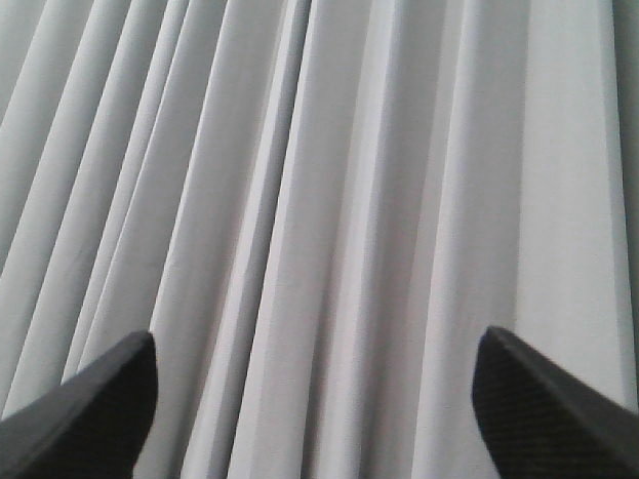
extra camera distance the spot at pixel (6,66) compared to the spot at pixel (542,392):
36.9 inches
depth reading for the spot at pixel (455,221):
24.6 inches
closer to camera (the spot at pixel (481,329) vs the spot at pixel (136,360)):
the spot at pixel (136,360)
